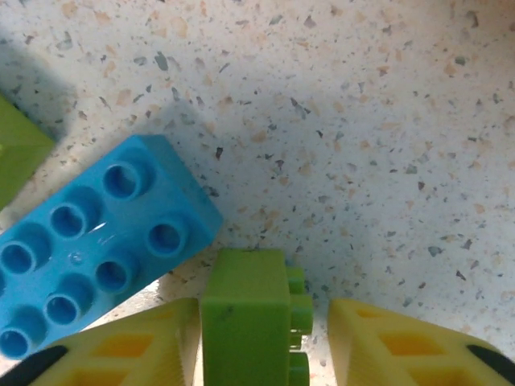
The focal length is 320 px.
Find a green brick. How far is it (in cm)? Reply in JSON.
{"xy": [245, 322], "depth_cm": 6.7}
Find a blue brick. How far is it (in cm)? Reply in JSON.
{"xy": [96, 249], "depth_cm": 7.7}
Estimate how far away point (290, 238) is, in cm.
9.6
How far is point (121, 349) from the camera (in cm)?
7.1
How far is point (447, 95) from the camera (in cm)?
8.7
